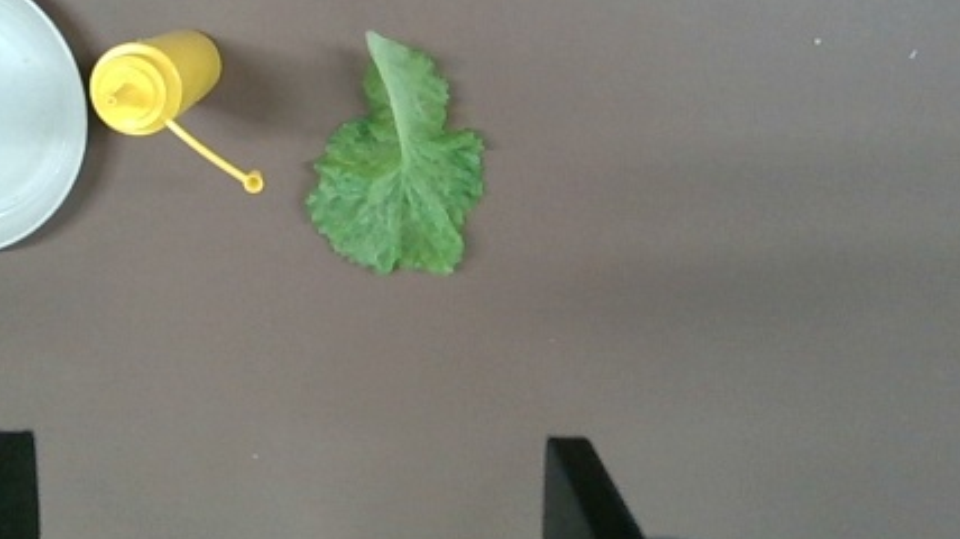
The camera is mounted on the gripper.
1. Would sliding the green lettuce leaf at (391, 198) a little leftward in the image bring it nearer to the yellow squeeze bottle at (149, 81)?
Yes
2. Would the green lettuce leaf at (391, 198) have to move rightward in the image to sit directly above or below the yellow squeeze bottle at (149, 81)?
No
